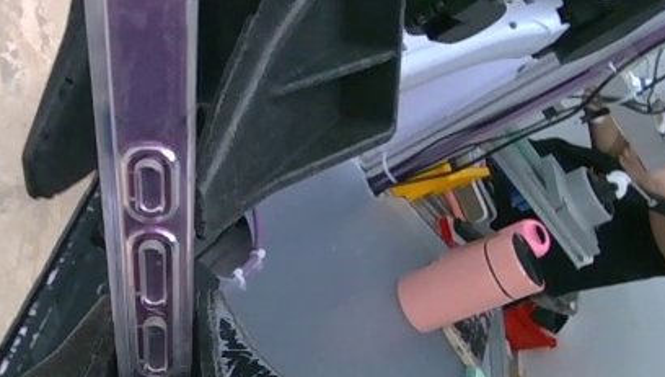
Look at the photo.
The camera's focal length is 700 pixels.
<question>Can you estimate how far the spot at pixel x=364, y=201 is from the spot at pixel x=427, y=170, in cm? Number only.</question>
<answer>9.5</answer>
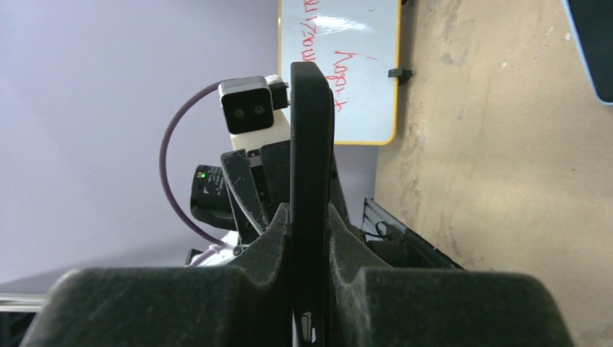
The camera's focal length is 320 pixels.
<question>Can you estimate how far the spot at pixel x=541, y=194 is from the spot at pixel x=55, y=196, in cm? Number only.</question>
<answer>92.4</answer>
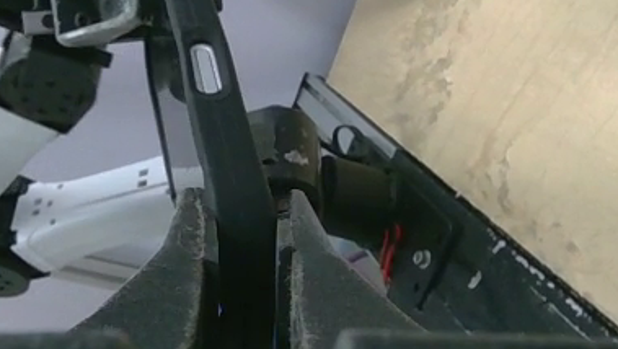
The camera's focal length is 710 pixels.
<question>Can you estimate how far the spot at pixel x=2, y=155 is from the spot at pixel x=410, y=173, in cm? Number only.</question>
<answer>30.8</answer>
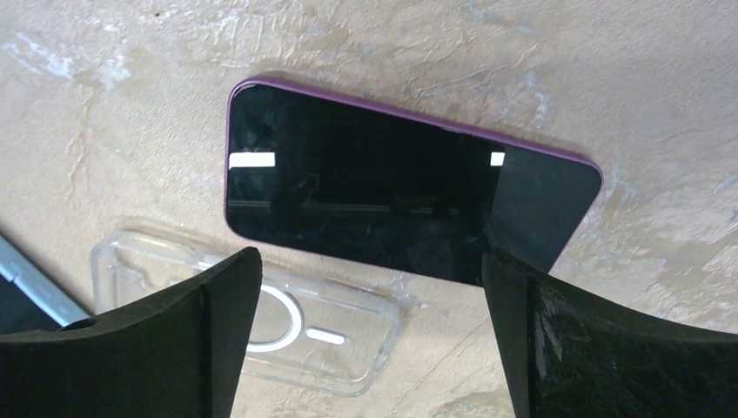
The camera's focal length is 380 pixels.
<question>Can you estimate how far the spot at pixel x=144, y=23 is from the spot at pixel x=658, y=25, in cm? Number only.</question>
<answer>17.7</answer>
